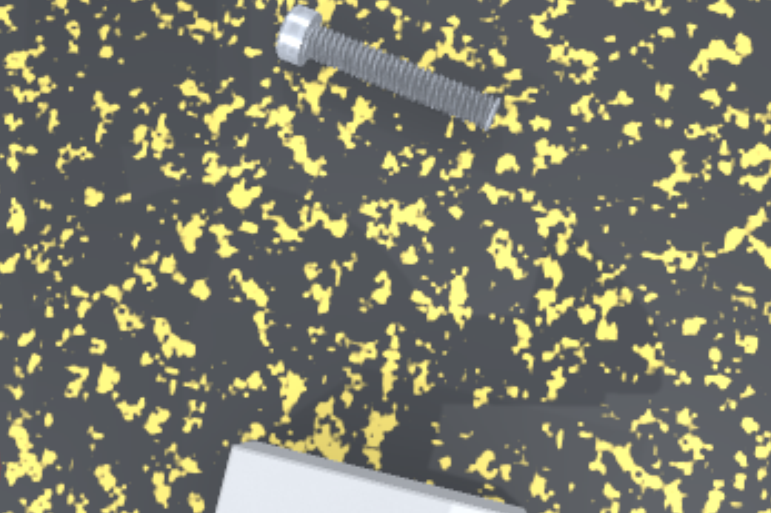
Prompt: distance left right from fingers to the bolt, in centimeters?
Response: Left: 0.6 cm

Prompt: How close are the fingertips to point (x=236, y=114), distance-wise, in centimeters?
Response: Around 15.4 cm

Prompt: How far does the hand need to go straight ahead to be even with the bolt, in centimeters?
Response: Around 14.1 cm

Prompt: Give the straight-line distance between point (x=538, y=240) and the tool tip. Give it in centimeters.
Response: Around 13.6 cm

